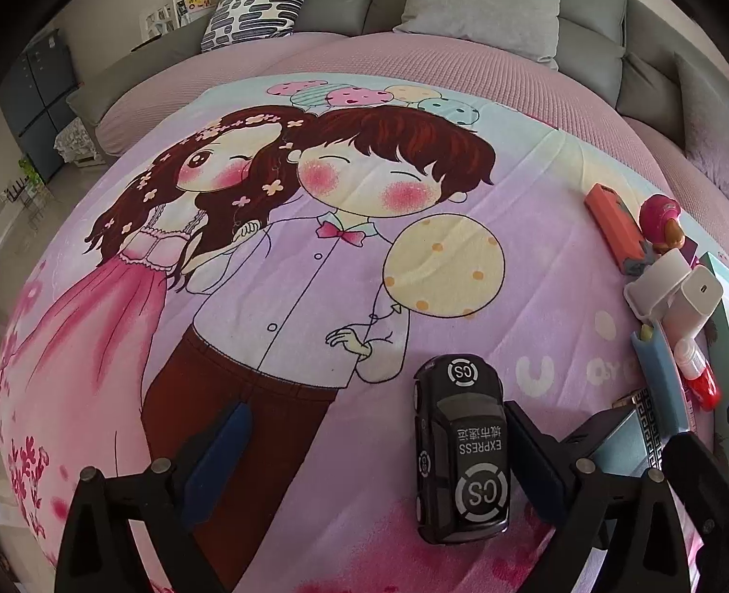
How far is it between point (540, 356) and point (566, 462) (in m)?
0.063

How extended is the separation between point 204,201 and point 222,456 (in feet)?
0.517

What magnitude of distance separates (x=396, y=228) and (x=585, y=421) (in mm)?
136

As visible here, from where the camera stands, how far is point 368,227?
0.154 m

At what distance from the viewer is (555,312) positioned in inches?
4.98

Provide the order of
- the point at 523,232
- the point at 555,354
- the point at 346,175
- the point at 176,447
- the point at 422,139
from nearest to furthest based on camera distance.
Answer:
the point at 176,447, the point at 555,354, the point at 523,232, the point at 346,175, the point at 422,139

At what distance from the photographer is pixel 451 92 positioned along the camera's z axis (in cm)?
25.8

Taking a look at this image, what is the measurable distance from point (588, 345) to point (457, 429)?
93mm

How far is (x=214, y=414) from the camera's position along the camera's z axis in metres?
0.105

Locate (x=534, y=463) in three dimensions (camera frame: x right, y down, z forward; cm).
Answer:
(5.3, 5.1, 7.0)

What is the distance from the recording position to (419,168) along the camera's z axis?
17.4cm

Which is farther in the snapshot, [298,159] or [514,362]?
[298,159]

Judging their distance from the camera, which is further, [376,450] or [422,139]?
[422,139]

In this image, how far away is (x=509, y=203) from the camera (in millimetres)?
161

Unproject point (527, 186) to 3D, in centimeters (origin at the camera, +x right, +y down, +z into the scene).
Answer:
(11.0, -7.8, 17.0)

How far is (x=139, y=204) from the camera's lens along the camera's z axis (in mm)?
173

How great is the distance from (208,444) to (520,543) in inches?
4.83

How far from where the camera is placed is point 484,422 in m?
0.084

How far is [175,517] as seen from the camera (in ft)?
0.139

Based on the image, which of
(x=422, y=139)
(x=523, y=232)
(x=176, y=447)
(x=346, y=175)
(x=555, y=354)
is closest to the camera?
(x=176, y=447)

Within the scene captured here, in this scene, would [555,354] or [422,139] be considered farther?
[422,139]

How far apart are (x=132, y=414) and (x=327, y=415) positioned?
0.324 ft

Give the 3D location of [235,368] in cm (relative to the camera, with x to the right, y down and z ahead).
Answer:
(-5.6, 3.0, 11.6)
